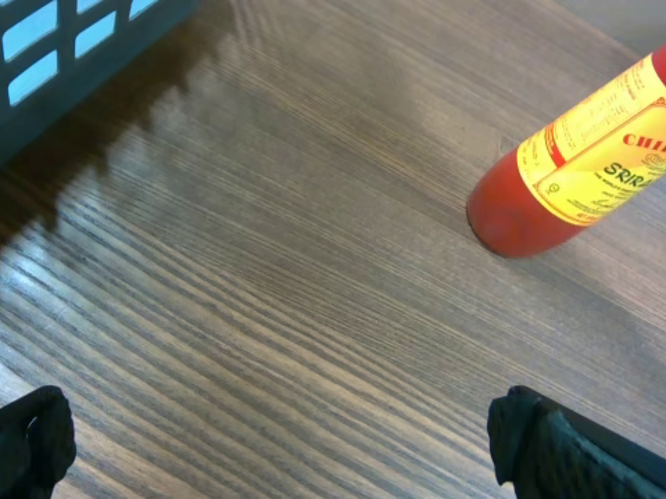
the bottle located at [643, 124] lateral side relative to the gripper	Right
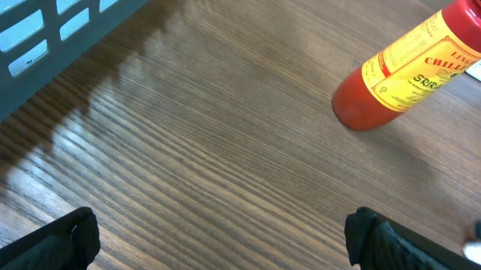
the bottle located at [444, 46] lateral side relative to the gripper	Right
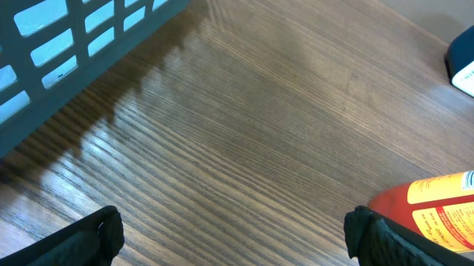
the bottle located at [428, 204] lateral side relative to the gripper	Right
